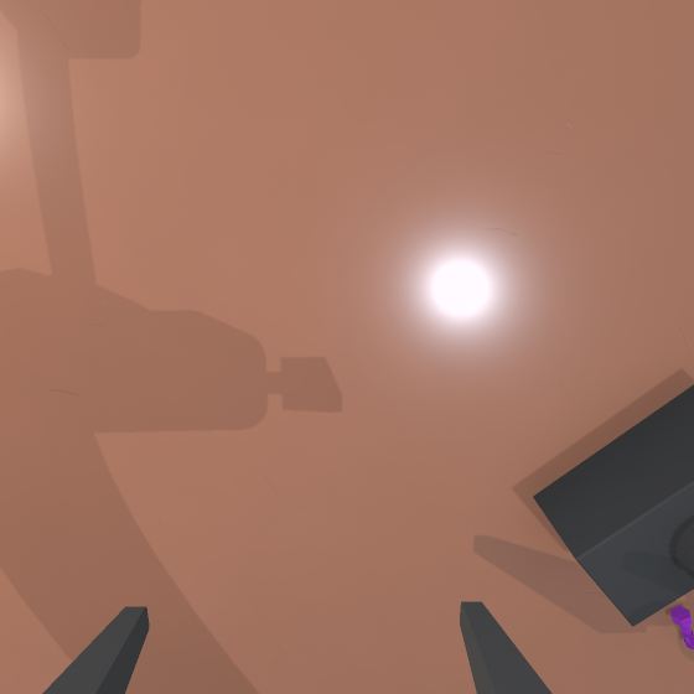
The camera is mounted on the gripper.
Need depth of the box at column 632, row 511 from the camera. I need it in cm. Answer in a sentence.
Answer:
The box at column 632, row 511 is at a depth of 21.7cm.
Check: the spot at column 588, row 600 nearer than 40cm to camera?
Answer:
Yes
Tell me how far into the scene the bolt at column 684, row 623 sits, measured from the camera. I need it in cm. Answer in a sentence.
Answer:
The camera is separated from the bolt at column 684, row 623 by 28.1cm.
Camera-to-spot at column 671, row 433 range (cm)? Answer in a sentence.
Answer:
From where the picture was taken, the spot at column 671, row 433 is about 23.4cm away.
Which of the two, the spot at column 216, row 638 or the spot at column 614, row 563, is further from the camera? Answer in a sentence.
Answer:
Of the spot at column 216, row 638 and the spot at column 614, row 563, the one farther from the camera is the spot at column 216, row 638.
